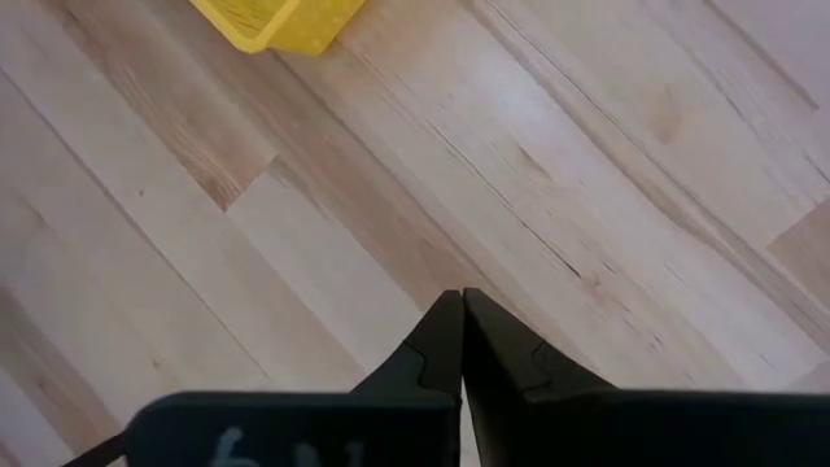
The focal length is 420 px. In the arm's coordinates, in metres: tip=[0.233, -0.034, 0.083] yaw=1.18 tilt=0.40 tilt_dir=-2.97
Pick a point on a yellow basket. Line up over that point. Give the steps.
Yellow basket: pixel (289, 25)
Where the gripper would land: (486, 272)
Offset right in the picture ~ -0.068 m
Offset up in the picture ~ 0.095 m
Picture right, in the arm's axes = (cos(yaw), sin(yaw)) = (cos(1.18), sin(1.18)) = (0.381, 0.925)
Picture up, in the arm's axes = (-sin(yaw), cos(yaw)) = (-0.925, 0.381)
Move = offset right * picture right + offset up * picture up = -0.068 * (0.381, 0.925) + 0.095 * (-0.925, 0.381) = (-0.114, -0.027) m
New position = tip + move = (0.233, -0.034) + (-0.114, -0.027) = (0.119, -0.061) m
Distance to move = sqrt((-0.114)**2 + (-0.027)**2) = 0.117 m
Already lined up (within 0.02 m)? 0.117 >= 0.02, so no
